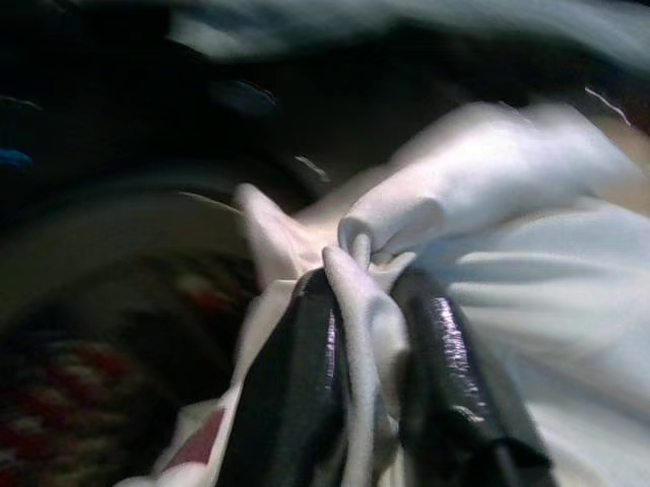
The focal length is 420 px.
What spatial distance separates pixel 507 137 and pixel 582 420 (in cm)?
7.3

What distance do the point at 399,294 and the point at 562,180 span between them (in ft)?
0.223

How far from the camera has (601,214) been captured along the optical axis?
10.6 centimetres

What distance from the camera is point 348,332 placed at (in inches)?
2.75

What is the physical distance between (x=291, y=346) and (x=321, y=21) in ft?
0.725

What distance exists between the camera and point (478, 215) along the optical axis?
0.333 ft

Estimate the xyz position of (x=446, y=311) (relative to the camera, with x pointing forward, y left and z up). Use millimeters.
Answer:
(72, -20, -11)

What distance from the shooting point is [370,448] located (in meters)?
0.064

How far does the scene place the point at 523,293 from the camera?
97 millimetres

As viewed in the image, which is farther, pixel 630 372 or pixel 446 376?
pixel 630 372

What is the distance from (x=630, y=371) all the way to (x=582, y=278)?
2.3 centimetres

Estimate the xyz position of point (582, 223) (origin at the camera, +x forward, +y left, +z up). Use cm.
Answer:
(10.4, -6.5, 0.6)

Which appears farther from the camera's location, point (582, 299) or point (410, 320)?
point (582, 299)

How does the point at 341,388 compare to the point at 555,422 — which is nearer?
the point at 341,388

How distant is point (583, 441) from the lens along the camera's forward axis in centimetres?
8.5

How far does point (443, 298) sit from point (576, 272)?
1.84 inches

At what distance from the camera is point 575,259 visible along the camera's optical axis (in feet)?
0.334

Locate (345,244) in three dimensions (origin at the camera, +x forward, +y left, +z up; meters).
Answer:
(0.093, -0.004, 0.001)

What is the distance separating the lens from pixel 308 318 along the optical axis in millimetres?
69

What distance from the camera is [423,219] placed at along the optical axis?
0.095 meters

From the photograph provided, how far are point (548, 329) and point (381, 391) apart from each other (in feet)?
0.155
